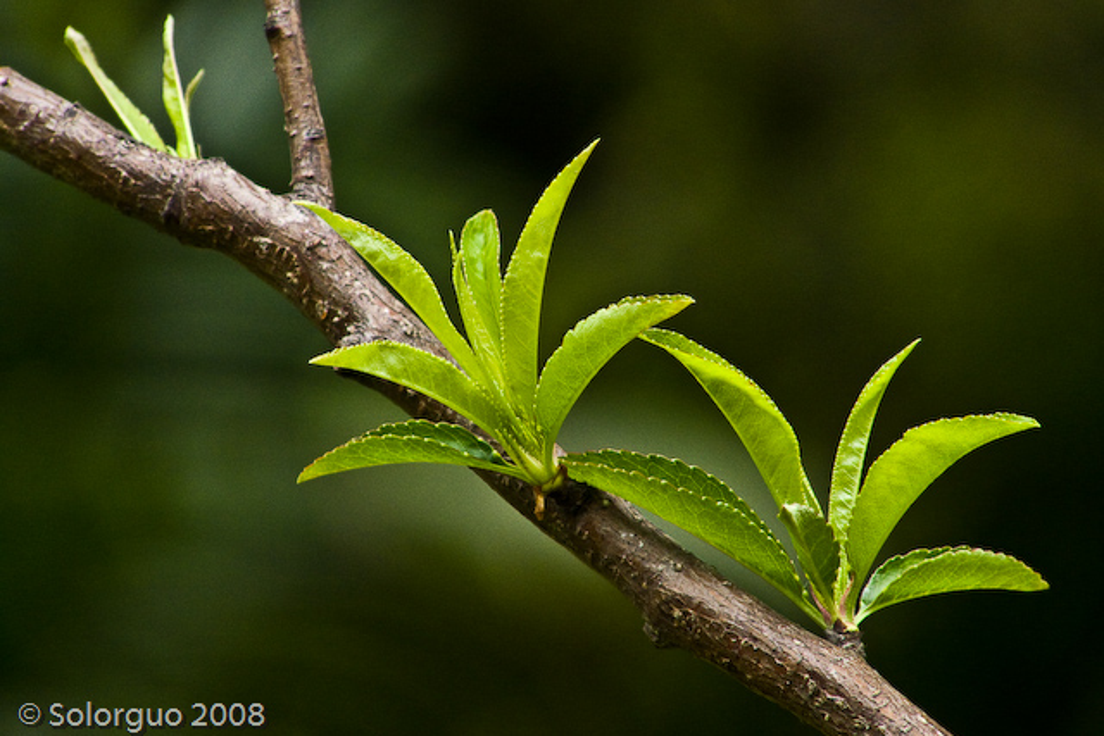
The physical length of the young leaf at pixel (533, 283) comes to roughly 38 millimeters.
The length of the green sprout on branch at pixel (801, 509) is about 70 millimeters.
